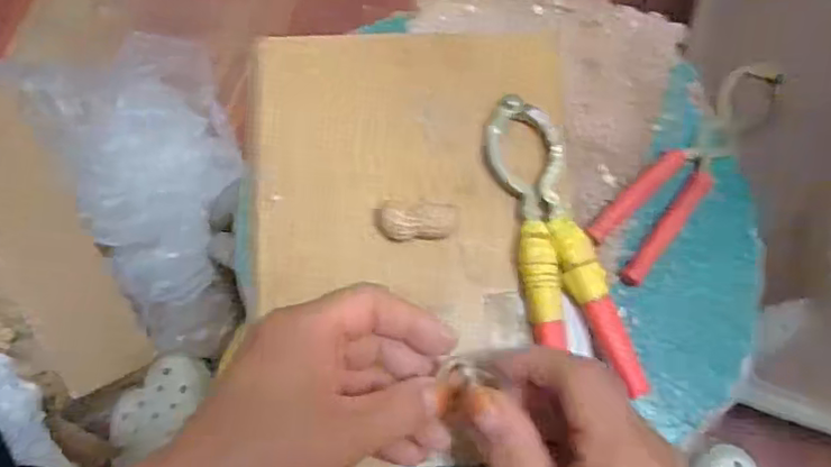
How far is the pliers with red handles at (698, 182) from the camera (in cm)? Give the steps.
Edge pixels: (778, 68), (619, 277)
Actual size ≈ 14.2 cm
Size in pixels = √((778 - 619)² + (277 - 68)²) = 263 px
Focal length ≈ 670 px
Distance from the camera = focal length · actual size / size in pixels = 670 · 14.2 / 263 = 36.2 cm
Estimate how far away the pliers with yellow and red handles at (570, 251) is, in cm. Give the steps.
Edge pixels: (522, 98), (629, 395)
Actual size ≈ 15.7 cm
Size in pixels = √((629 - 522)² + (395 - 98)²) = 316 px
Distance from the camera = focal length · actual size / size in pixels = 670 · 15.7 / 316 = 33.3 cm
